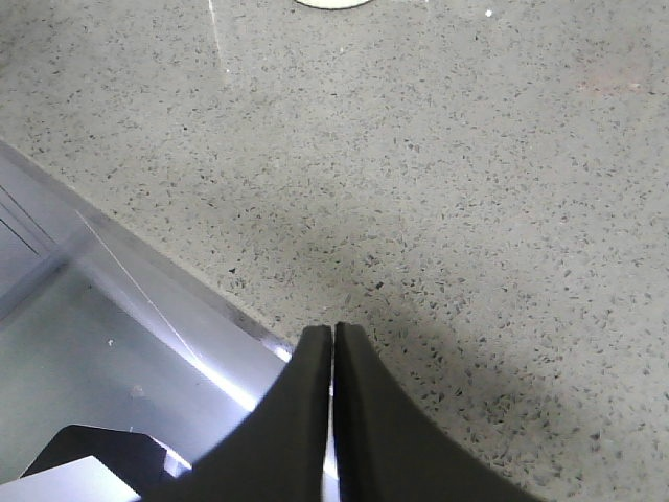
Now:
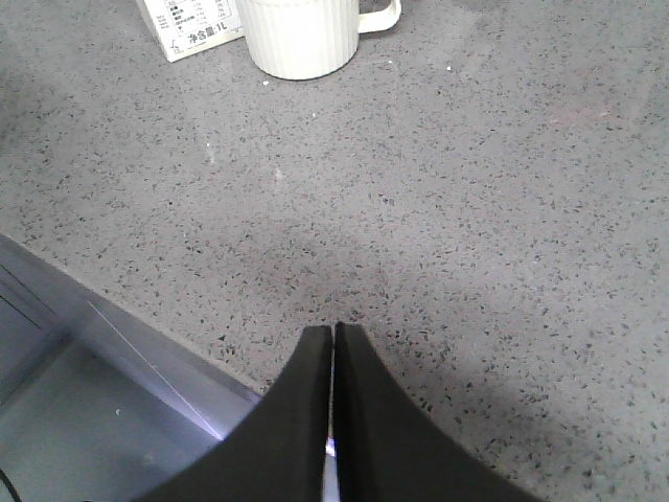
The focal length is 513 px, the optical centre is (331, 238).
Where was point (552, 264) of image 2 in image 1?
[579, 226]
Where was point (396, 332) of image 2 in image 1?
[412, 280]
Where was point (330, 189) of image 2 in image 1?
[354, 130]
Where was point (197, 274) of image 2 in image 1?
[209, 204]
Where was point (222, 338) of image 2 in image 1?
[232, 270]
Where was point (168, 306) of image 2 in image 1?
[178, 234]
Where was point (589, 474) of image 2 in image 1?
[597, 437]
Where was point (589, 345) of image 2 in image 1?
[609, 311]
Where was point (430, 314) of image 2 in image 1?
[448, 266]
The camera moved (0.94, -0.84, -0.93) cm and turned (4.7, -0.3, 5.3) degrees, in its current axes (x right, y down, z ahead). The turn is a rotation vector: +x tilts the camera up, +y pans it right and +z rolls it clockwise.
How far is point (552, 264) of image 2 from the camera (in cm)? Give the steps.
Match in image 1: (579, 226)
Lens distortion: small
Corrected for the turn = (579, 226) rotated by (-4.7, 0.3, -5.3) degrees = (582, 245)
Shift in x = 582 - 552 = 30 px
Pixels from centre = 582 - 331 = 251 px
Depth = (focal length * move right - pixels from centre * move ahead) / shift = (513 * 0.94 - 251 * (-0.93)) / 30 = (482.22 - (-233.43)) / 30 = 715.65 / 30 = 23.9 cm
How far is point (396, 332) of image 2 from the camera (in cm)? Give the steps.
Match in image 1: (412, 280)
Lens distortion: small
Corrected for the turn = (412, 280) rotated by (-4.7, 0.3, -5.3) degrees = (421, 315)
Shift in x = 421 - 396 = 25 px
Pixels from centre = 421 - 331 = 90 px
Depth = (focal length * move right - pixels from centre * move ahead) / shift = (513 * 0.94 - 90 * (-0.93)) / 25 = (482.22 - (-83.7)) / 25 = 565.92 / 25 = 22.6 cm
